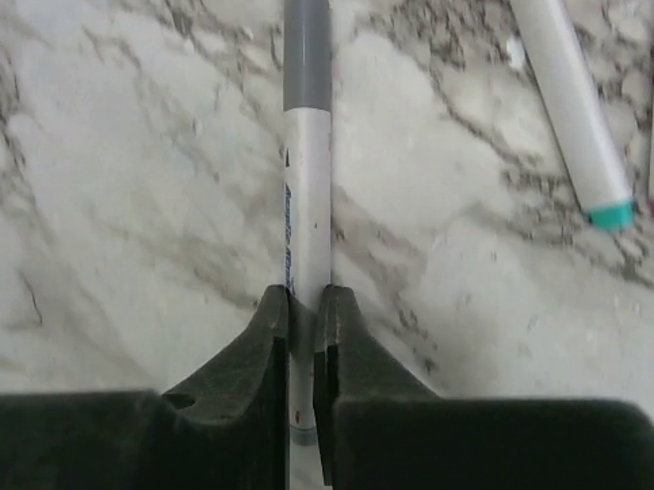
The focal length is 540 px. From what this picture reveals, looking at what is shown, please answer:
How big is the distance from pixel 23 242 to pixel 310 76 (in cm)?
9.9

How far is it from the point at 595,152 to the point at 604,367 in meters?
0.061

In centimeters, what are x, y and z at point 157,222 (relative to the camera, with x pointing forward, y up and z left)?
(15.6, 0.7, 4.9)

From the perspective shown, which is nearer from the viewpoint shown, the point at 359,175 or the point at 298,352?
the point at 298,352

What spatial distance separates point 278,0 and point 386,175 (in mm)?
57

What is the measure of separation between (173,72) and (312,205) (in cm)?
5.7

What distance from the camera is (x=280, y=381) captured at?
0.083 meters

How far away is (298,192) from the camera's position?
0.140m

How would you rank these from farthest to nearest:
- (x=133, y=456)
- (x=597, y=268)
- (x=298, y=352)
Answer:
(x=597, y=268), (x=298, y=352), (x=133, y=456)

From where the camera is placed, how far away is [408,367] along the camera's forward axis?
15.4cm

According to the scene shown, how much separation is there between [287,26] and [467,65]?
0.050 metres

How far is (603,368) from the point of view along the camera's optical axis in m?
0.150

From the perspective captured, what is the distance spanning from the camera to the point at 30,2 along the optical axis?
0.500 feet

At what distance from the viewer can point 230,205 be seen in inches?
6.05

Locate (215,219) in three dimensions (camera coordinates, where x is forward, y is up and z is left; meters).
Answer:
(0.154, 0.007, 0.032)

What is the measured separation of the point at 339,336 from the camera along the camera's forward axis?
0.104 m

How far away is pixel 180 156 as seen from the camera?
0.503 feet

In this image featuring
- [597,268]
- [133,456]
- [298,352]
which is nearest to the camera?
[133,456]

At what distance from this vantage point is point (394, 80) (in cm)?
14.7

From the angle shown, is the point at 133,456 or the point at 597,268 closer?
the point at 133,456

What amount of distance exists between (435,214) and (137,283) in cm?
8.9

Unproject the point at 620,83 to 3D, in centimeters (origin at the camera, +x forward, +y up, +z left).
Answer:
(14.2, 4.4, -8.0)
